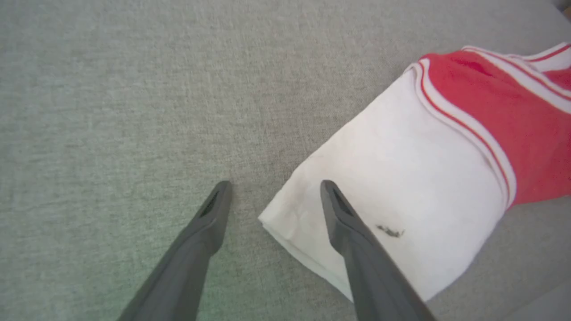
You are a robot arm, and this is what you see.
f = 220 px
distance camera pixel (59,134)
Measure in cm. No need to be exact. approx. 10 centimeters
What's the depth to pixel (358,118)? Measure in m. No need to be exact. approx. 0.14 meters
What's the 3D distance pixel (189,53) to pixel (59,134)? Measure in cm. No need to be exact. approx. 8 centimeters
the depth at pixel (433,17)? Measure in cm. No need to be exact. approx. 19 centimeters
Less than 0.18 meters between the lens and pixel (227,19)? yes
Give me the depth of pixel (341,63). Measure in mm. approx. 145 millimeters
